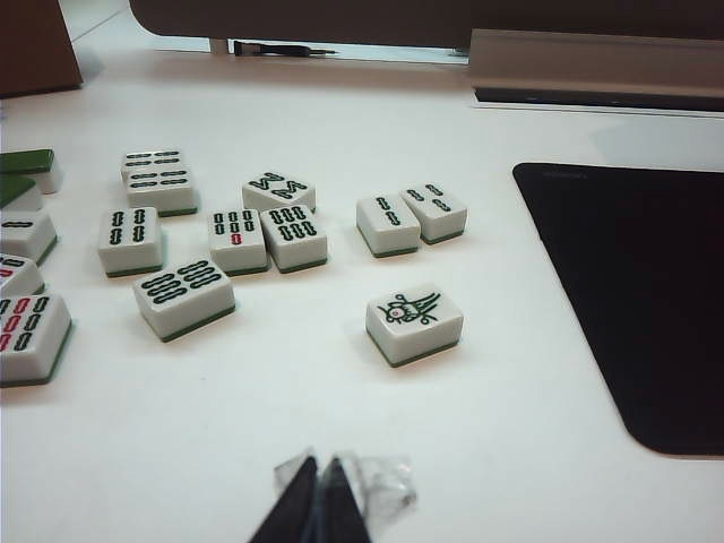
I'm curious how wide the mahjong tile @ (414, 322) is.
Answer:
4.8 cm
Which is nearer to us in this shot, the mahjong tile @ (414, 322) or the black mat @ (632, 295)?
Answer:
the mahjong tile
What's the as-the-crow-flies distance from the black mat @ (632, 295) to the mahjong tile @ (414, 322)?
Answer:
15.1 cm
